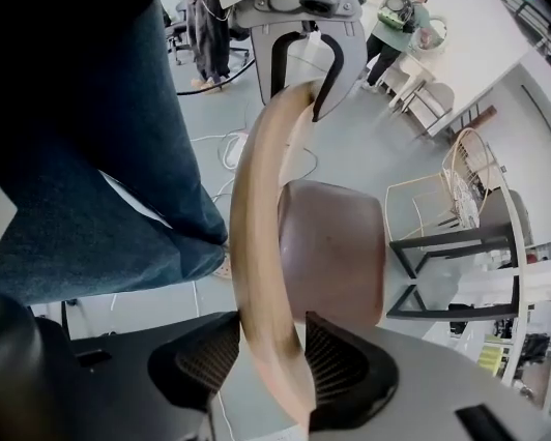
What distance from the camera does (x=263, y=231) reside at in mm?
81

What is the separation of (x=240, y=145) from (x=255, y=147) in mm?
902

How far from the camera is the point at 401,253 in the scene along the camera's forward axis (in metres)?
0.84

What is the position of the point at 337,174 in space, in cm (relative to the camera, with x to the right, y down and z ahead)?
(42.1, -32.0, 102.1)

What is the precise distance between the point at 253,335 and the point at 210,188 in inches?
35.09

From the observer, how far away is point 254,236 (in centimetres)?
8.0

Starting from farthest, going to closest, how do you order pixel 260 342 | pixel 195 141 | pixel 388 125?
1. pixel 388 125
2. pixel 195 141
3. pixel 260 342

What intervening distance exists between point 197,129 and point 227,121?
0.706ft

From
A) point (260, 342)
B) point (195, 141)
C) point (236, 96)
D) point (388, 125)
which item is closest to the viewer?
point (260, 342)

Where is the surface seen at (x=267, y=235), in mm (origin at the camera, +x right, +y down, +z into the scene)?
(-4, 8, 82)

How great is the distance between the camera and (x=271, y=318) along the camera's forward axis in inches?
2.81

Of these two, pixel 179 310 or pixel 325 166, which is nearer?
pixel 179 310

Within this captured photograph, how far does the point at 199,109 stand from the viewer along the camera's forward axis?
1.00m

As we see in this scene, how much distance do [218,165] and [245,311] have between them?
38.03 inches

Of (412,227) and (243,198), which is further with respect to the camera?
(412,227)

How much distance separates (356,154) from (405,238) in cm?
74.2

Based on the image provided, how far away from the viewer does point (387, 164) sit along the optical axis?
116.6 centimetres

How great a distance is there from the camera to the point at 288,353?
0.232ft

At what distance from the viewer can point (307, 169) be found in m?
0.99

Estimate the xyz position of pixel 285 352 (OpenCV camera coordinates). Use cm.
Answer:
(0.6, 7.4, 7.0)

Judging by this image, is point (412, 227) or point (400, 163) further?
point (400, 163)

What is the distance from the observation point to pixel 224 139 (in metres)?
0.94
